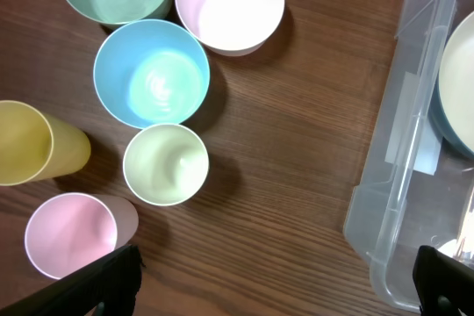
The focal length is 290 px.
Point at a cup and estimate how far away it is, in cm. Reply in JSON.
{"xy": [82, 224], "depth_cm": 31.2}
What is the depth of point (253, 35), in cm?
35.9
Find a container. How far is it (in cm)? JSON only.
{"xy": [435, 200], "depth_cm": 37.0}
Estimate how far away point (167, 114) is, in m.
0.34
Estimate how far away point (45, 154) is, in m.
0.33
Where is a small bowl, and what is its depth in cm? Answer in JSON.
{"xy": [151, 65], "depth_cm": 34.4}
